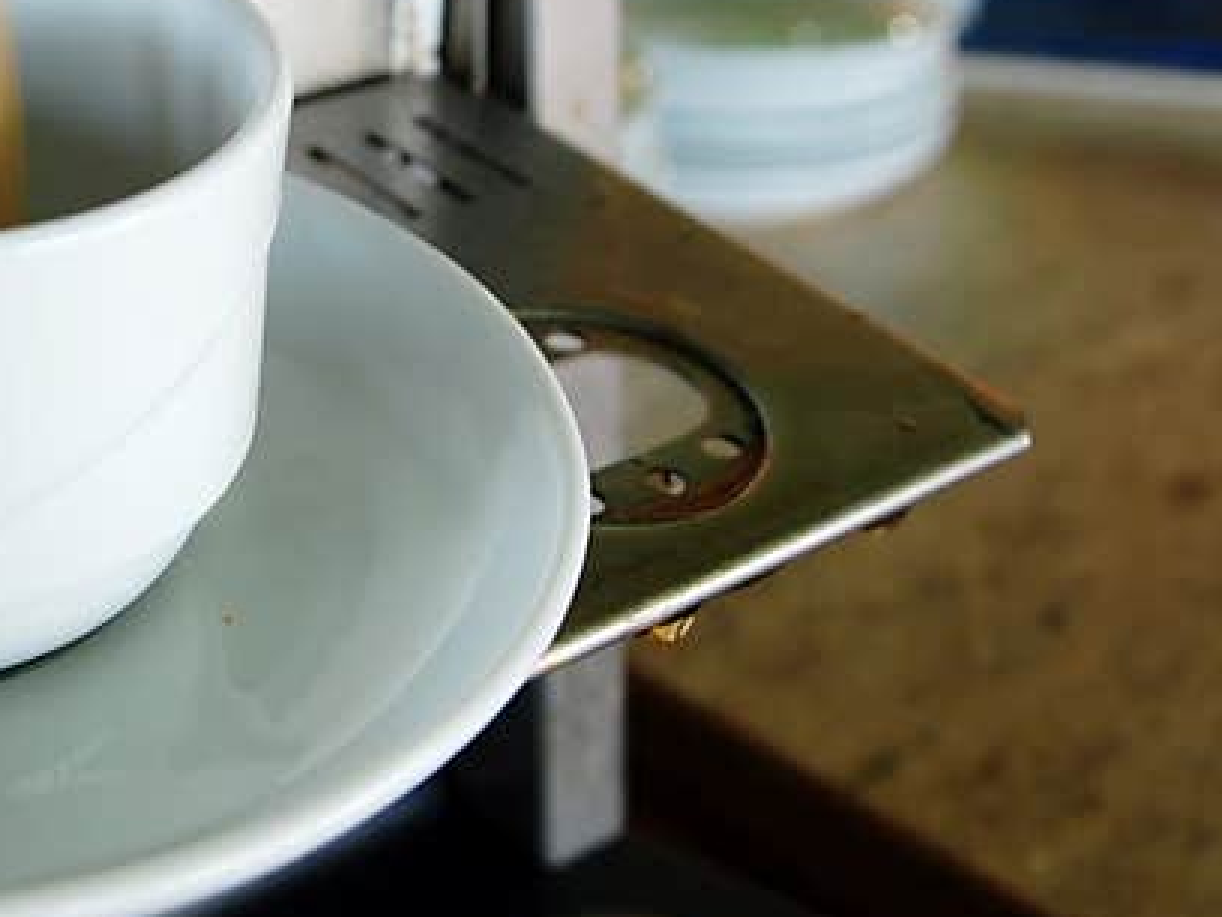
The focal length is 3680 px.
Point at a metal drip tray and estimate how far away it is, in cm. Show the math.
Position in the image: (678, 313)
Endpoints: (318, 97), (882, 522)
Apparent size = √((882 - 318)² + (522 - 97)²) = 706 px
True size ≈ 9.4 cm
Distance from the camera = focal length · true size / apparent size = 3680 · 9.4 / 706 = 49.0 cm
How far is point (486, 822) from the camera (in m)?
0.61
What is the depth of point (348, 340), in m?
0.46
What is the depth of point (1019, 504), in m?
0.68
